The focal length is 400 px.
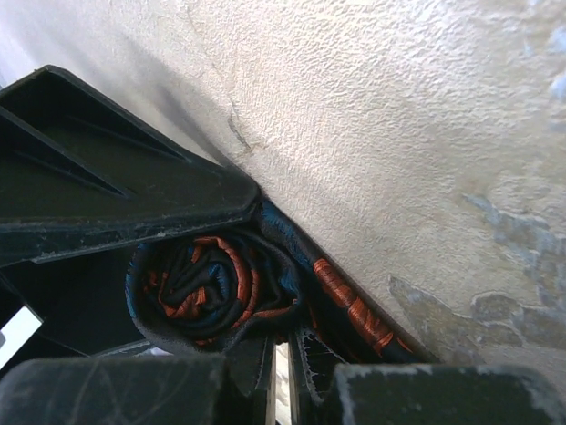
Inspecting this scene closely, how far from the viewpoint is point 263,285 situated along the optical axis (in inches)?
5.34

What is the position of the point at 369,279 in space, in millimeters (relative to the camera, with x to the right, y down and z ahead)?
(24, 18, 108)

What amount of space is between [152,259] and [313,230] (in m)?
0.063

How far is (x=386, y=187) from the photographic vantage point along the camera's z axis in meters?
0.085

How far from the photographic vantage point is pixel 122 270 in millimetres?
177

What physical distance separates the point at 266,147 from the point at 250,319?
2.11 inches

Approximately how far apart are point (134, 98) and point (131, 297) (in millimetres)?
86

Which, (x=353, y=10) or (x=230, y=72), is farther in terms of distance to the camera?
(x=230, y=72)

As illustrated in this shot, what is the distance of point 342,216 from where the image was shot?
0.102 meters

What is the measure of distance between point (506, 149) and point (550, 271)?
23 millimetres

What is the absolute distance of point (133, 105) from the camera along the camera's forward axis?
0.177m

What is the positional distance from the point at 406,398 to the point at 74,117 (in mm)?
139

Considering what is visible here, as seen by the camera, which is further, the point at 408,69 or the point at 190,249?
the point at 190,249

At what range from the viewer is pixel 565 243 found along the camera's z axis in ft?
0.201

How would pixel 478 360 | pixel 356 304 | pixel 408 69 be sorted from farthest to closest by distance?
pixel 356 304, pixel 478 360, pixel 408 69

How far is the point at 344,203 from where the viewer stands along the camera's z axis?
9.9 cm

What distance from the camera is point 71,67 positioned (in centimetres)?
22.0

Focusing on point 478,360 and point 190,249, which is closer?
point 478,360

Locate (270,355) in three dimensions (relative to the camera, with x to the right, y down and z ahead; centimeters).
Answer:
(-0.3, 3.6, 9.9)

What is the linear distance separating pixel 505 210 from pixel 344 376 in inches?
1.76

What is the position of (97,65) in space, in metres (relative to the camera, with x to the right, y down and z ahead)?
(-0.086, -0.068, 0.185)

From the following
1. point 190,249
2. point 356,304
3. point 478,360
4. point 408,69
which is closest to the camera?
point 408,69

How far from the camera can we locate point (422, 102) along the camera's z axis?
6.8 cm
